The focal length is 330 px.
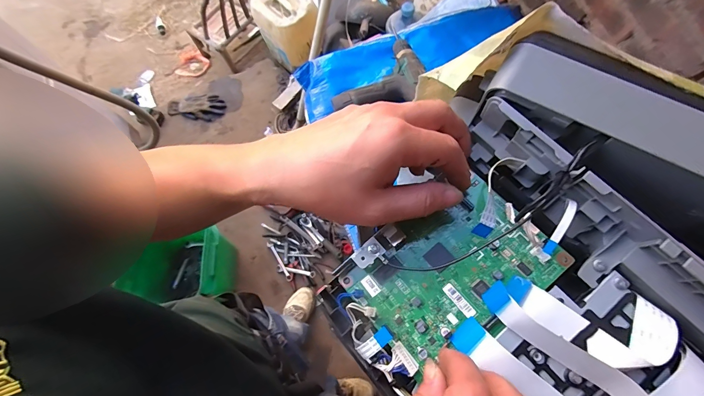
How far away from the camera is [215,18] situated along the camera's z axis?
5.606 feet

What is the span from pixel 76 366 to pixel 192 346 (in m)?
0.106

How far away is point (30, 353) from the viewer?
0.198m

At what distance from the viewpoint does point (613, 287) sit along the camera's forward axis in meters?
0.219

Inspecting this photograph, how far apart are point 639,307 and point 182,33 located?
7.992 feet

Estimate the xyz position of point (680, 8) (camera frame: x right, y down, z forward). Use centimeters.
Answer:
(60.1, -34.6, 60.1)

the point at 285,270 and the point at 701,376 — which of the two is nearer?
the point at 701,376

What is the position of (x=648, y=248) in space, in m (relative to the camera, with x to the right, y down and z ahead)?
(0.193, 0.033, 0.214)

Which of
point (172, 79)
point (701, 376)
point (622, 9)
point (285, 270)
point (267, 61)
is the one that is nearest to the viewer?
point (701, 376)

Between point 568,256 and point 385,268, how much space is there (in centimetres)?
12.8

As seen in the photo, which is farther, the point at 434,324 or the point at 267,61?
the point at 267,61

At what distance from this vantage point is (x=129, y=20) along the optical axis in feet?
6.848

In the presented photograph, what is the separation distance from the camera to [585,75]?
0.756ft

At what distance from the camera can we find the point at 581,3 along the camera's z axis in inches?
30.30

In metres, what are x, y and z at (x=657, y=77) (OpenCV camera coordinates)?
(0.206, -0.081, 0.222)

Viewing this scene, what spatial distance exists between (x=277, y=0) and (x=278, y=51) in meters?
0.208

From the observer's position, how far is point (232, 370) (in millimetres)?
341

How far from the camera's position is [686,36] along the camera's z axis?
1.986ft

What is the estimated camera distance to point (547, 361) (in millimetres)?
211

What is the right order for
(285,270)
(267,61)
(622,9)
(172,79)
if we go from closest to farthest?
(622,9)
(285,270)
(267,61)
(172,79)

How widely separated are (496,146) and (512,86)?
4.7 cm

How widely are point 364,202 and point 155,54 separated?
7.571 feet

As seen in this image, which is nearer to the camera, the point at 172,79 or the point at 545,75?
the point at 545,75
